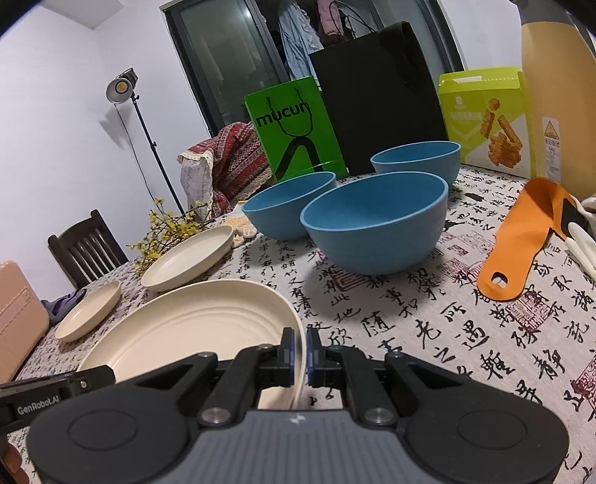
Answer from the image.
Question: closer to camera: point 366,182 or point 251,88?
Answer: point 366,182

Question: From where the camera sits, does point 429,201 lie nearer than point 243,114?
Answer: yes

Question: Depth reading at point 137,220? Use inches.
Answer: about 63.6 in

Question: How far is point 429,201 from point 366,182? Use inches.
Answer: about 3.4 in

